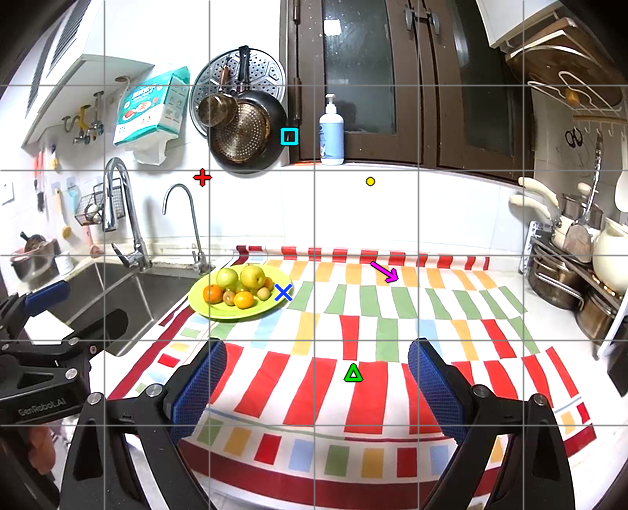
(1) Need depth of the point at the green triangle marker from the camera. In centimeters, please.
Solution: 31.0 centimeters
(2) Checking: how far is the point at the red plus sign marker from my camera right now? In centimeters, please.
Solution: 61.3 centimeters
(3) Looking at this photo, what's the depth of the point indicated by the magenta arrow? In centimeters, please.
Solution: 55.1 centimeters
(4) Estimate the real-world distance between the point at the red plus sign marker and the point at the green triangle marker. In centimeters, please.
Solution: 63.8 centimeters
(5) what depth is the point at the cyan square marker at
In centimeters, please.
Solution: 59.2 centimeters
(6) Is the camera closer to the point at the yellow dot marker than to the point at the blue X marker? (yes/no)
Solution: No
